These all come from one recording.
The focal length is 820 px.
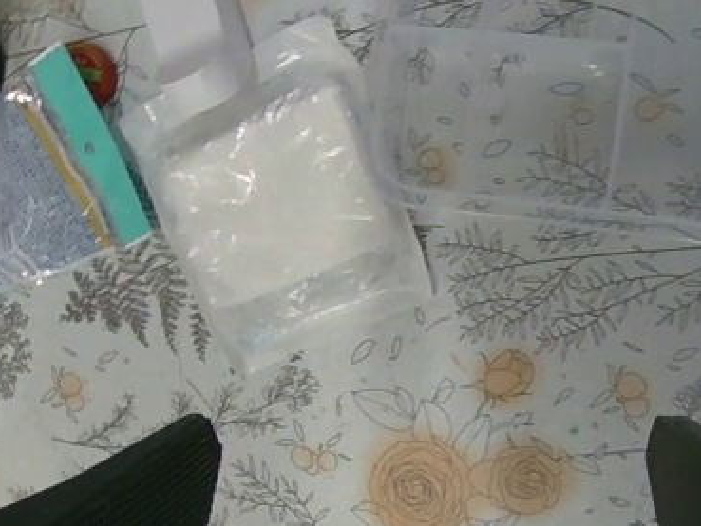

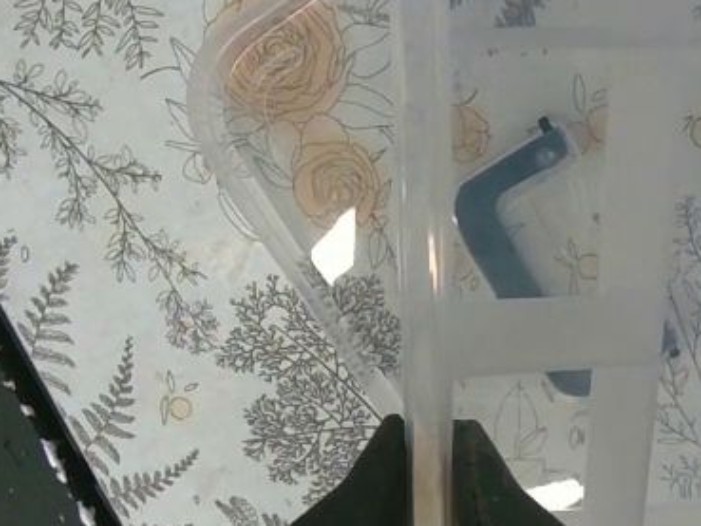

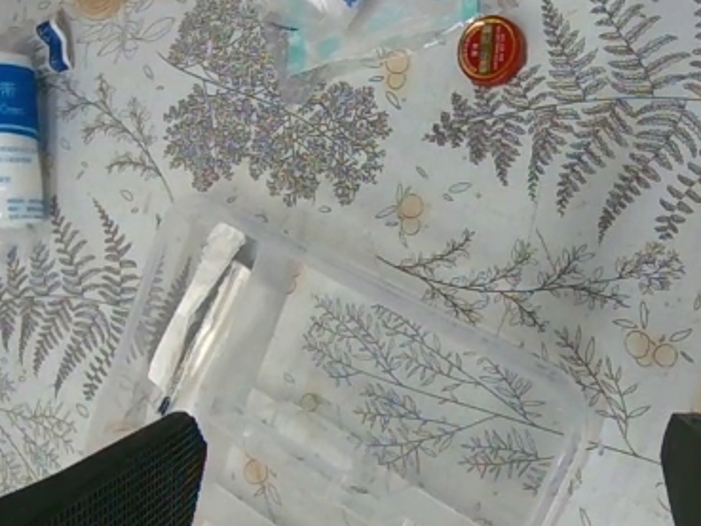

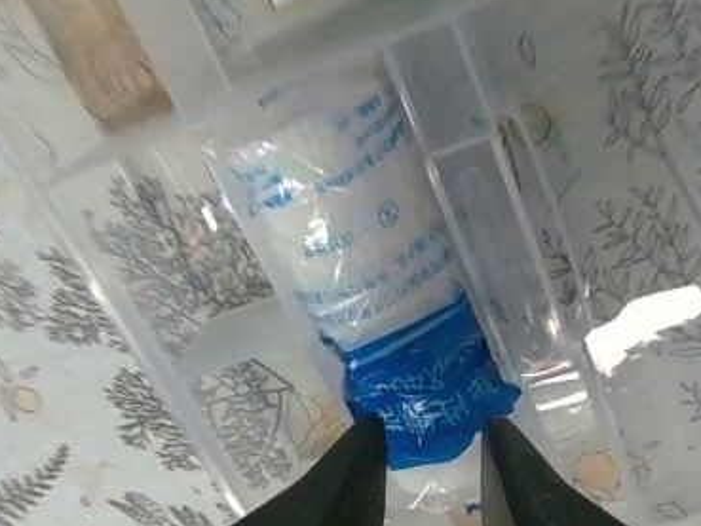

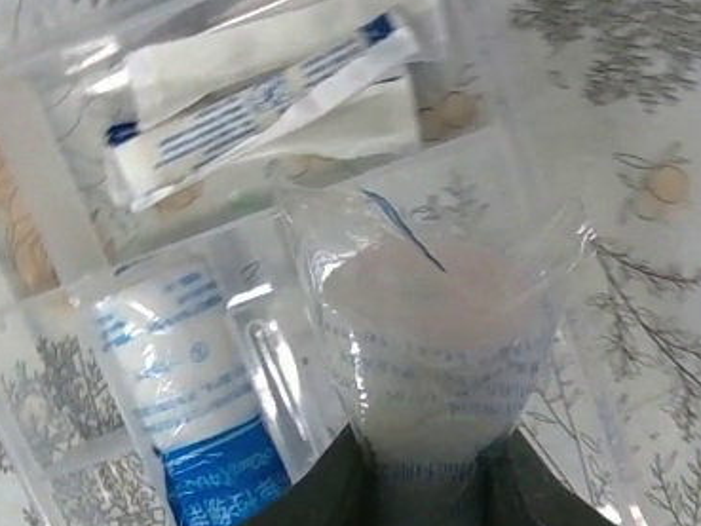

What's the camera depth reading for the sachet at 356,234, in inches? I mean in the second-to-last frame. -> 5.6
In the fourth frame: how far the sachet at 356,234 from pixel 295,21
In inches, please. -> 1.9
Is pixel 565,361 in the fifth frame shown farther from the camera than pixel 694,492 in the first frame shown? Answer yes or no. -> yes
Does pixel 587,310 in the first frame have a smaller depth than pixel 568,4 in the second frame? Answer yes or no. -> no
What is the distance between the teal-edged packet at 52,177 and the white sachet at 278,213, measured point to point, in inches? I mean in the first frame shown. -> 3.9
